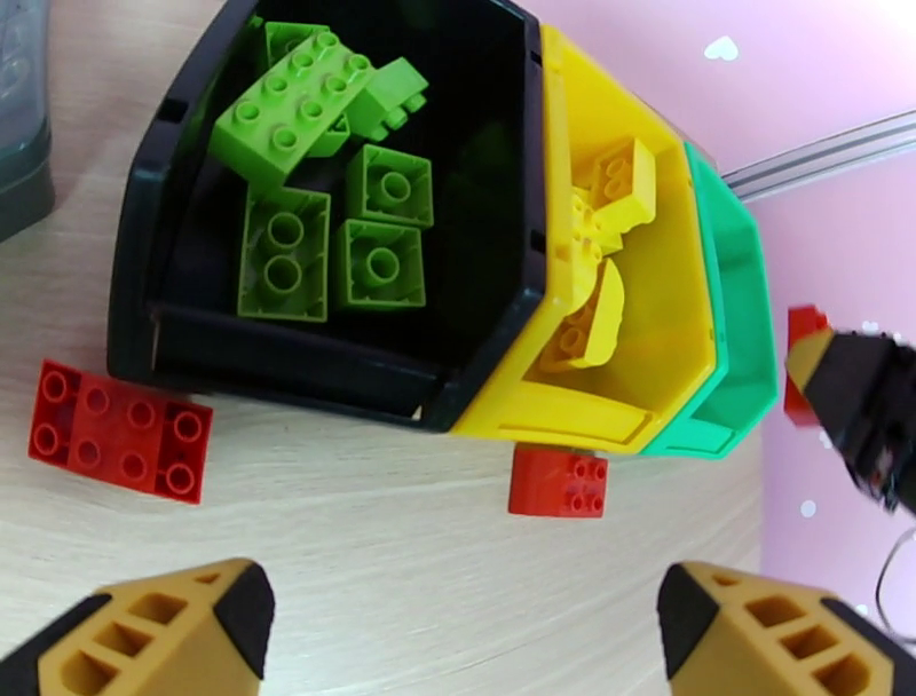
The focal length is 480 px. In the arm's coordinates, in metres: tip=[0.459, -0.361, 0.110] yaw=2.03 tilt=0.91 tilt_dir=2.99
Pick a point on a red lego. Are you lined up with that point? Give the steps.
Red lego: pixel (554, 482)
Going straight down, the gripper lands at: (311, 531)
Gap right in the picture ~ 0.109 m
Gap up in the picture ~ 0.018 m
Picture right, in the arm's axes = (cos(yaw), sin(yaw)) = (cos(2.03), sin(2.03)) = (-0.443, 0.896)
Picture up, in the arm's axes = (-sin(yaw), cos(yaw)) = (-0.896, -0.443)
Move = gap right * picture right + gap up * picture up = 0.109 * (-0.443, 0.896) + 0.018 * (-0.896, -0.443) = (-0.064, 0.090) m
Goal = tip + move = (0.459, -0.361) + (-0.064, 0.090) = (0.395, -0.271) m
Length of the move = sqrt((-0.064)**2 + 0.090**2) = 0.110 m
Lined up (within 0.02 m)? 0.110 >= 0.02, so no
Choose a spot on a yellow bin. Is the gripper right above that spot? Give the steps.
Yellow bin: pixel (612, 406)
Going straight down, the gripper lands at: (311, 531)
Gap right in the picture ~ 0.117 m
Gap up in the picture ~ 0.052 m
Picture right, in the arm's axes = (cos(yaw), sin(yaw)) = (cos(2.03), sin(2.03)) = (-0.443, 0.896)
Picture up, in the arm's axes = (-sin(yaw), cos(yaw)) = (-0.896, -0.443)
Move = gap right * picture right + gap up * picture up = 0.117 * (-0.443, 0.896) + 0.052 * (-0.896, -0.443) = (-0.098, 0.082) m
Goal = tip + move = (0.459, -0.361) + (-0.098, 0.082) = (0.361, -0.279) m
Length of the move = sqrt((-0.098)**2 + 0.082**2) = 0.128 m
Lined up (within 0.02 m)? 0.128 >= 0.02, so no
